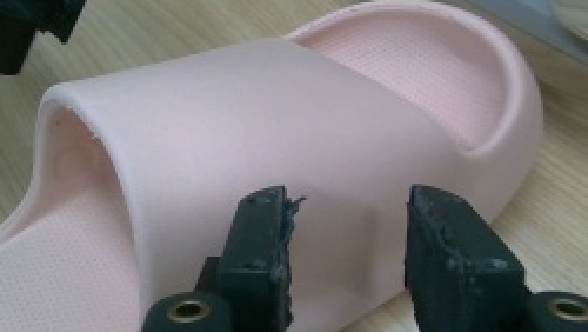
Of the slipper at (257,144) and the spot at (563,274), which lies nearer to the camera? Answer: slipper at (257,144)
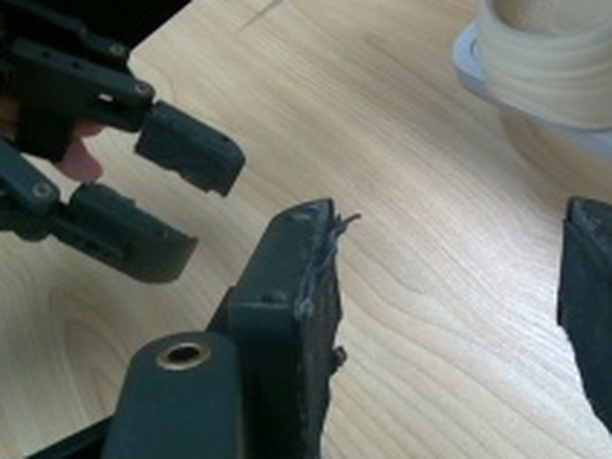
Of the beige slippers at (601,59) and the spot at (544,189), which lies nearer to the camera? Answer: beige slippers at (601,59)
